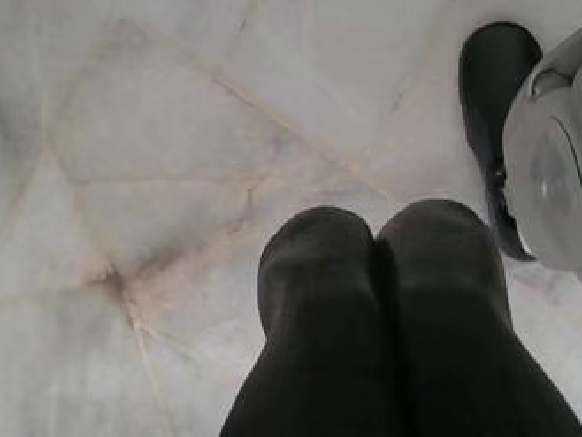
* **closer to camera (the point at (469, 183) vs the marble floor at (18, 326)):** The point at (469, 183).
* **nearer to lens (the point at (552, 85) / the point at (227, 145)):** The point at (552, 85).
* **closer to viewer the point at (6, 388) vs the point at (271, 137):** The point at (271, 137).
